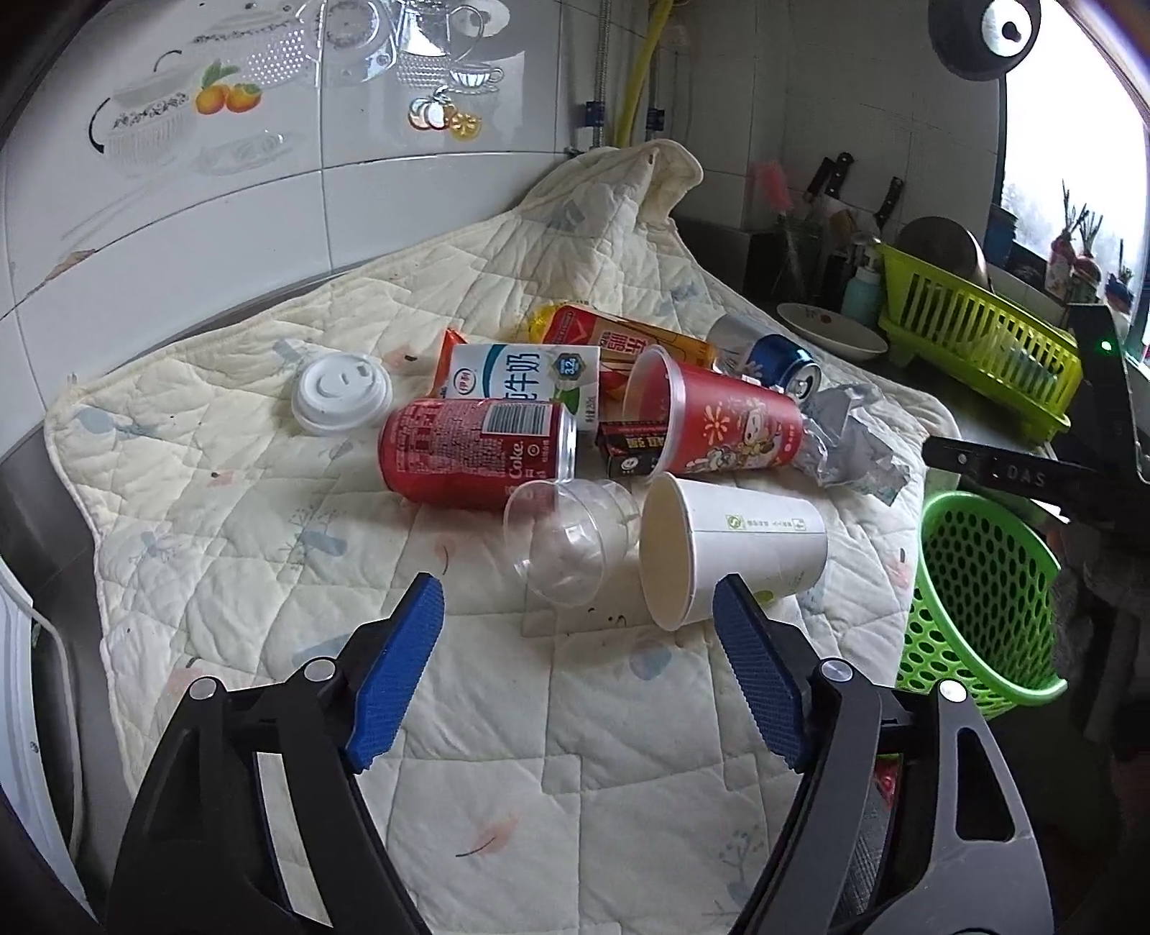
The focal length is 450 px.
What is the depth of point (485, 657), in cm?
19.5
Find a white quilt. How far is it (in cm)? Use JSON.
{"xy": [581, 771], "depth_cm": 15.4}
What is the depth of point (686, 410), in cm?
25.6
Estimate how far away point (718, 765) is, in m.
0.155
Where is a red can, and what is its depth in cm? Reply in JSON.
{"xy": [445, 452], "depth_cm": 23.4}
